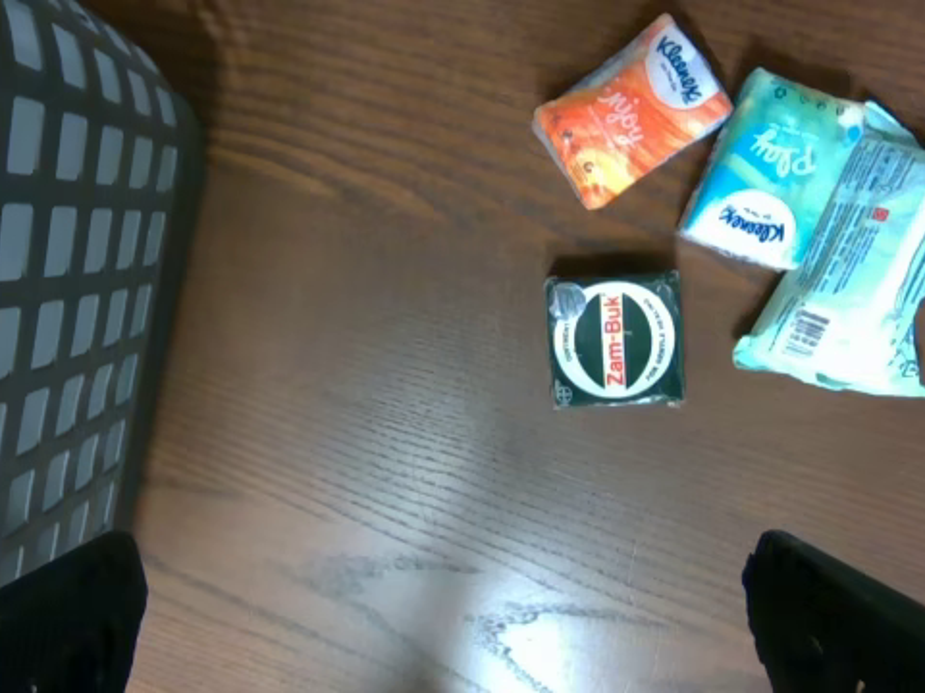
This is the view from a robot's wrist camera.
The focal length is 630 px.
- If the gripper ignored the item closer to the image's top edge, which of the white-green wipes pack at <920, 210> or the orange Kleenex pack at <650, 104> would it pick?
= the white-green wipes pack
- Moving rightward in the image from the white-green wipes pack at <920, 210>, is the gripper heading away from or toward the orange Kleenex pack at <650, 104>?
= away from
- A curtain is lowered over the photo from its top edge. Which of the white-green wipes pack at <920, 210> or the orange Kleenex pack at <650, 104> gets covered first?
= the orange Kleenex pack
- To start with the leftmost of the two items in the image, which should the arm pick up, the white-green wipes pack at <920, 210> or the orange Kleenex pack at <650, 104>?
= the orange Kleenex pack
